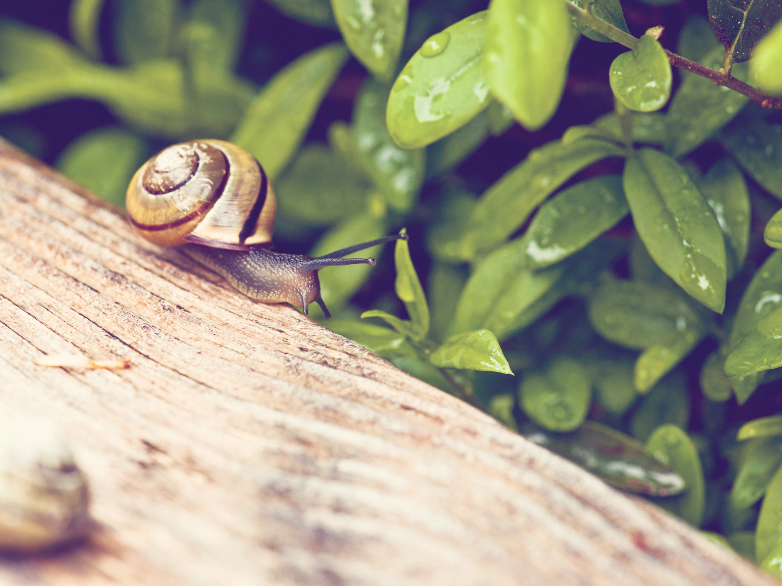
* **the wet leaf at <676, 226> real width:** 1 centimeter
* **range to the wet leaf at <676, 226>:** 12 centimeters
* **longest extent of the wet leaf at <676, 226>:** 3 centimeters
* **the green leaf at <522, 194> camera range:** 13 centimeters
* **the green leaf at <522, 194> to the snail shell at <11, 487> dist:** 9 centimeters
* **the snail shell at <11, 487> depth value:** 9 centimeters
